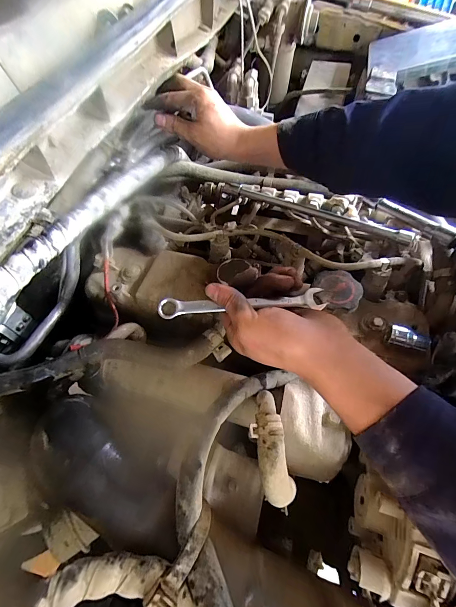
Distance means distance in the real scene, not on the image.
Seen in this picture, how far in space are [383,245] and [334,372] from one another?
27.5cm

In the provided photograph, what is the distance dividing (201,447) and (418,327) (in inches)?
10.26

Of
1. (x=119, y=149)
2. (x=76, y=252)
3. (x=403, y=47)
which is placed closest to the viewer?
(x=119, y=149)

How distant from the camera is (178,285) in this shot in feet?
1.220

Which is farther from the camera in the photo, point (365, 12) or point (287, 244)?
point (365, 12)

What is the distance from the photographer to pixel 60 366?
0.305 m

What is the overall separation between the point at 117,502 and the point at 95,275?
28.6cm

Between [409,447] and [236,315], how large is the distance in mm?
148

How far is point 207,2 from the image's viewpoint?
1.564 feet

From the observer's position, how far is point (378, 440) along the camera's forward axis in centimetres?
20.0

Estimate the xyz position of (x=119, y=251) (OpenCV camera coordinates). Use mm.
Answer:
(-165, -79, 445)

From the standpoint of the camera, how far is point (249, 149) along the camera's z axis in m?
0.394

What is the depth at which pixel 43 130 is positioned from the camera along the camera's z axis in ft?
0.771

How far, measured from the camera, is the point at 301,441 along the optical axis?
0.297 m

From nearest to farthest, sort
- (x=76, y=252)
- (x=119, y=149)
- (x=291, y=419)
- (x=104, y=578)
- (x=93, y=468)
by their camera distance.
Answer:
(x=104, y=578) → (x=93, y=468) → (x=291, y=419) → (x=119, y=149) → (x=76, y=252)

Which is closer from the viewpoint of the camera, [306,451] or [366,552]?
[366,552]

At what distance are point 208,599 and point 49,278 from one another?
47.7 cm

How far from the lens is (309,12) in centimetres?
57.0

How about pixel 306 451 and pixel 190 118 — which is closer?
pixel 306 451

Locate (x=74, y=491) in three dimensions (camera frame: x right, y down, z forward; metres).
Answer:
(-0.117, 0.143, 0.223)

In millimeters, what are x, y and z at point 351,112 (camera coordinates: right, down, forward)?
(135, -209, 321)

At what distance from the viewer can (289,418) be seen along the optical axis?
298 millimetres

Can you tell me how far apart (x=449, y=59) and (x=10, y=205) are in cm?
72.7
